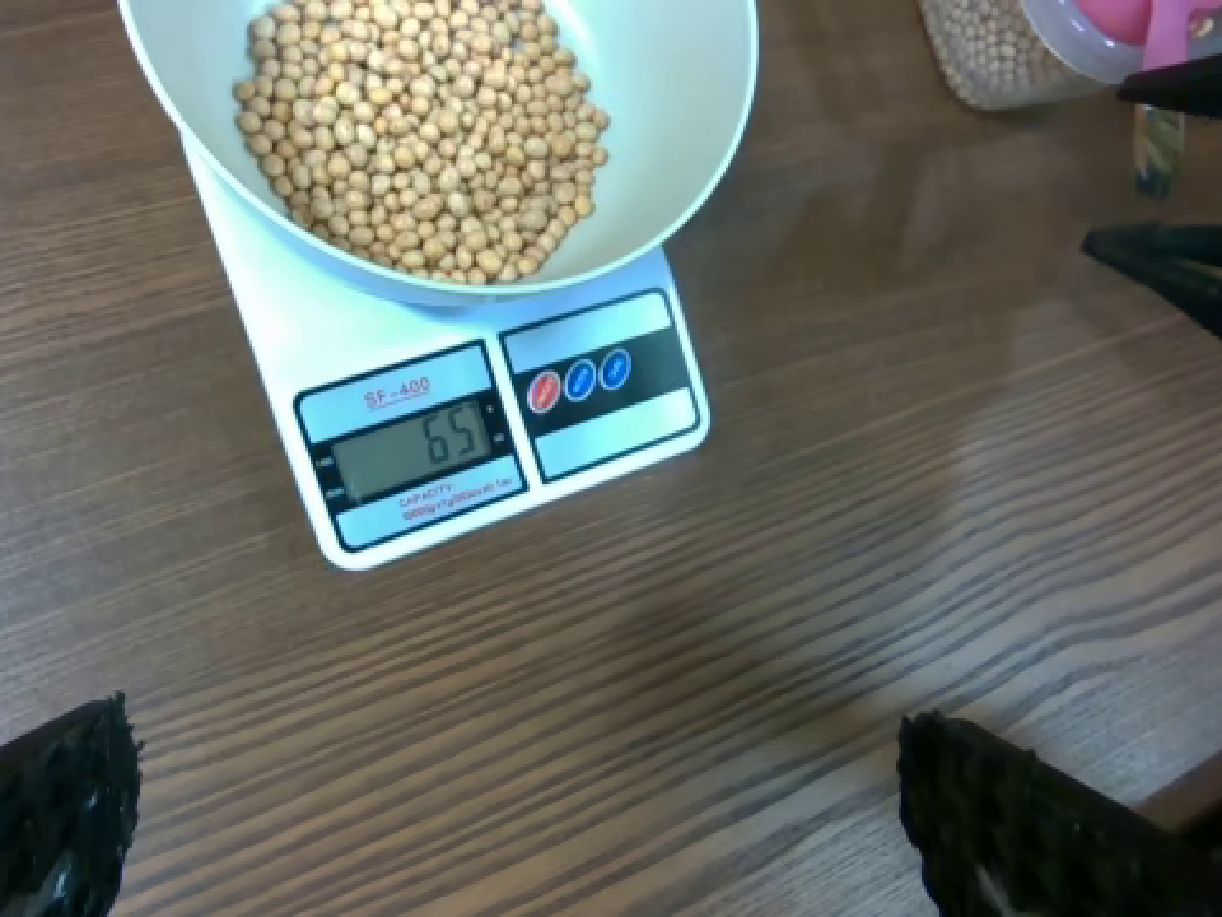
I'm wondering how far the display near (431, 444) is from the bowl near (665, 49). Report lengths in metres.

0.151m

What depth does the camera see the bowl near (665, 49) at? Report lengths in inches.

10.6in

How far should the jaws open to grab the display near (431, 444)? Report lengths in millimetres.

22mm

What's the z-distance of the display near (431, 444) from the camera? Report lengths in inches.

11.2in

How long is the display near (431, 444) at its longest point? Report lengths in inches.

2.0in

